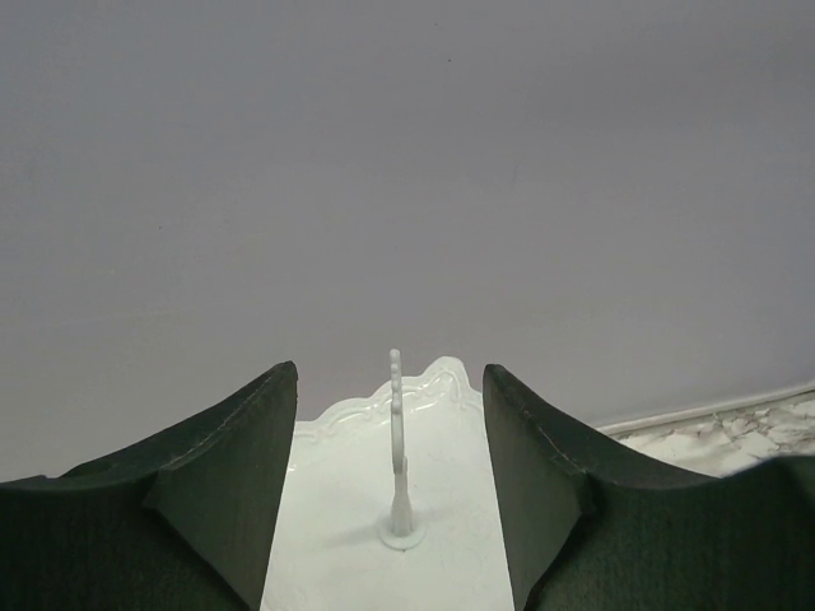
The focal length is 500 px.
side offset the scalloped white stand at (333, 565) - 1 inch to the left
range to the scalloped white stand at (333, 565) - 9 inches
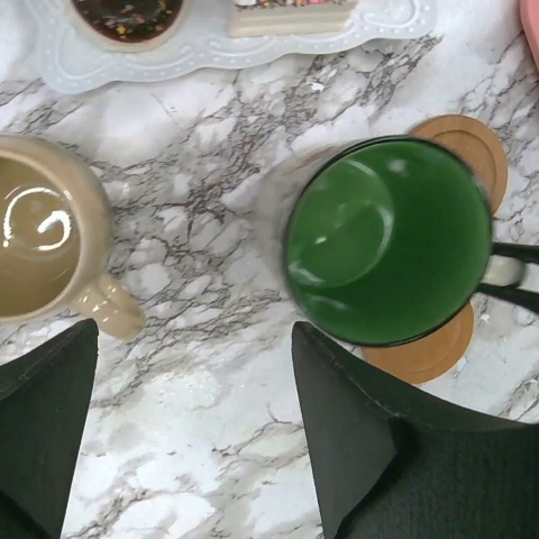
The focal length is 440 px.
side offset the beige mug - 5 inches to the left
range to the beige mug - 11 inches
